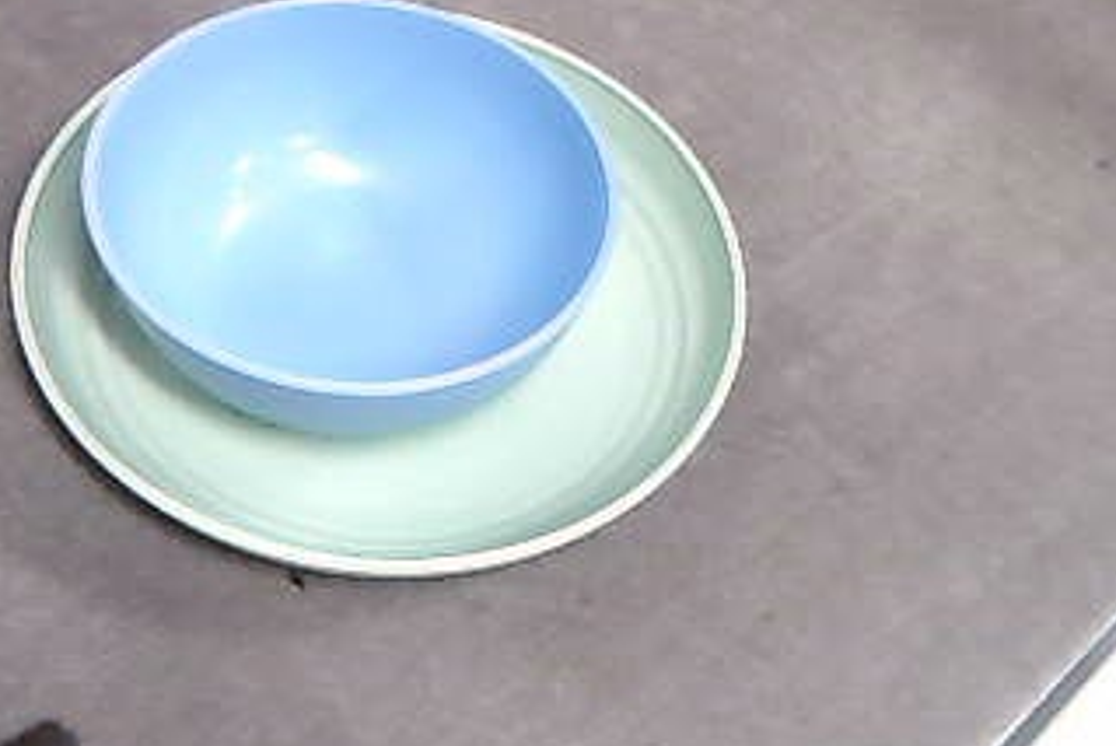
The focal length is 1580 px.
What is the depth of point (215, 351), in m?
0.394
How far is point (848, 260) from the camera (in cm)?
50.8
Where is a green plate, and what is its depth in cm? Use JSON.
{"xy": [537, 471], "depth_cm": 43.7}
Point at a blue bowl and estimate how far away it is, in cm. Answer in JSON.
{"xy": [348, 208], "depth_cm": 47.2}
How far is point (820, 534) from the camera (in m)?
0.447
